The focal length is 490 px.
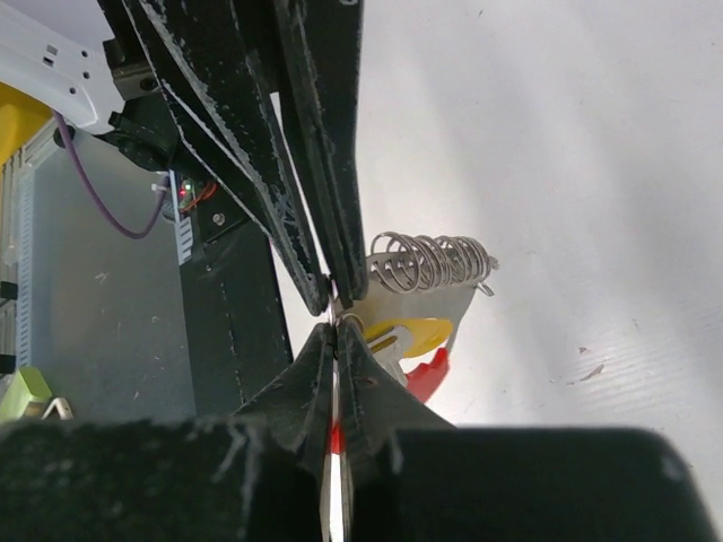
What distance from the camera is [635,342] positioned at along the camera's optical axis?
12.59 inches

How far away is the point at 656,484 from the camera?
0.031 metres

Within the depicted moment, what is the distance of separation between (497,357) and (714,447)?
13.4 centimetres

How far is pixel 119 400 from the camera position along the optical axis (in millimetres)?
569

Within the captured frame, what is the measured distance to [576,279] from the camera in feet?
1.138

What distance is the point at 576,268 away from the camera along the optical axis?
349mm

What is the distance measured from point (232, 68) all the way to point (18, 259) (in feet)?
2.848

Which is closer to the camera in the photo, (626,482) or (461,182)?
(626,482)

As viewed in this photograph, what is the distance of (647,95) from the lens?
1.157 ft

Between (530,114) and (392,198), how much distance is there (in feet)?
0.428

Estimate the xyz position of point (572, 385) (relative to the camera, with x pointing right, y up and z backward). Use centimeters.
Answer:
(14.1, -7.7, -33.3)

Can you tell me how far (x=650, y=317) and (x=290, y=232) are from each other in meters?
0.284

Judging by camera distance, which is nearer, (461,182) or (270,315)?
(461,182)

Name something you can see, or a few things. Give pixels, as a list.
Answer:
- red band [432, 374]

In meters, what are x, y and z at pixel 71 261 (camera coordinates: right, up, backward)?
(-0.427, 0.014, -0.696)

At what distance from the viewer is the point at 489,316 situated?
37.1 centimetres

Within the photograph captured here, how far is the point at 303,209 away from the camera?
0.127 metres

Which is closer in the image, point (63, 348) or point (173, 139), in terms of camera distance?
point (173, 139)
